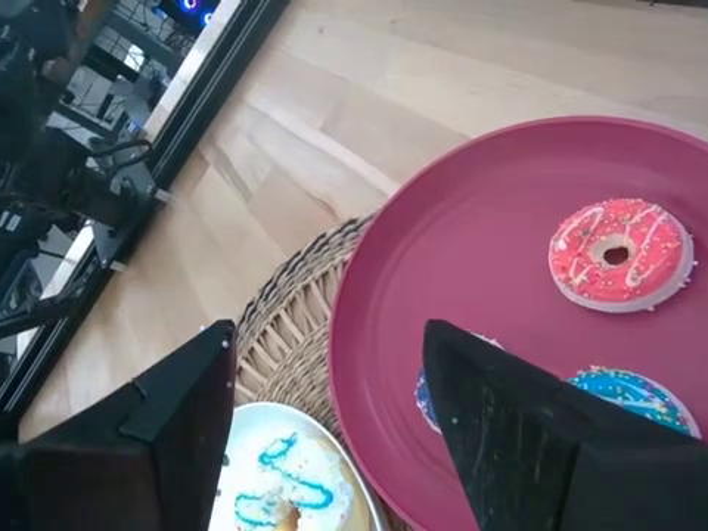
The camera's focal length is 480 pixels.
- What about the pink donut at pixel column 618, row 254, within 100 millimeters of the jaw tips? (yes/no)
- no
